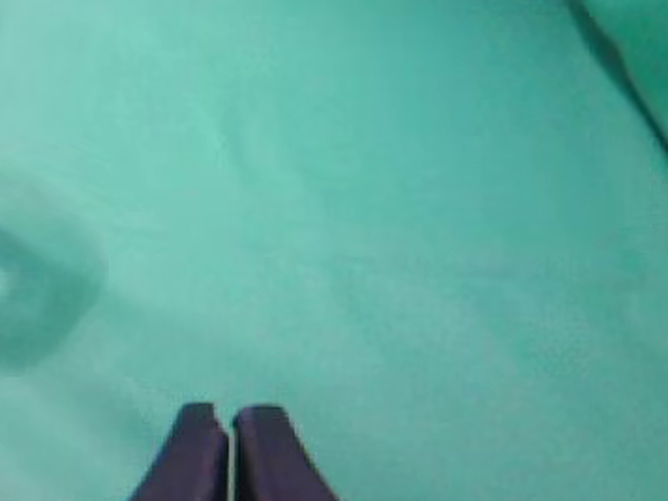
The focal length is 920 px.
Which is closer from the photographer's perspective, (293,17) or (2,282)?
(2,282)

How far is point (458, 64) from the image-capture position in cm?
55.7

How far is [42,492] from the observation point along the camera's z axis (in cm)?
29.2

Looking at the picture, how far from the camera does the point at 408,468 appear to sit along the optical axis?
0.319m

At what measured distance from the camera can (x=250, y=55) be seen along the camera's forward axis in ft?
1.768

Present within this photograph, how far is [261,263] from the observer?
0.393 metres

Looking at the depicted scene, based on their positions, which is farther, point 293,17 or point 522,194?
point 293,17

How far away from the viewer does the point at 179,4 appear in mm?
583

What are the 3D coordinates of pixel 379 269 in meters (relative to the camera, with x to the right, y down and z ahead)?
(0.019, 0.008, 0.399)

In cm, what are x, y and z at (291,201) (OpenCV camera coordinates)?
(-2.0, -2.3, 43.0)

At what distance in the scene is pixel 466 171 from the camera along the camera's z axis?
0.466 metres

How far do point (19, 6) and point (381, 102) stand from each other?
239mm

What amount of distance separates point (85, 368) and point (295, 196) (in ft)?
0.463

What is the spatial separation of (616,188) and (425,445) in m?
0.201

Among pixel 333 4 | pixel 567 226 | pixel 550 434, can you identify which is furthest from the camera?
pixel 333 4

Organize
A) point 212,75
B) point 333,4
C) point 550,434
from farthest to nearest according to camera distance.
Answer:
point 333,4 → point 212,75 → point 550,434

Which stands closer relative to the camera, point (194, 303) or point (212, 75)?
point (194, 303)

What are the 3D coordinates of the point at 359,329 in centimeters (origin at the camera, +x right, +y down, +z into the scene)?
(1.0, 3.1, 36.9)

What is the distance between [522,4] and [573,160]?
0.189 meters

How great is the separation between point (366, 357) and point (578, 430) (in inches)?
3.06

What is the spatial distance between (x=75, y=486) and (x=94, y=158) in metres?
0.190

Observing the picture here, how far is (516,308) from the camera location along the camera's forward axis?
1.279ft

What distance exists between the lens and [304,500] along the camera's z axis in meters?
0.092
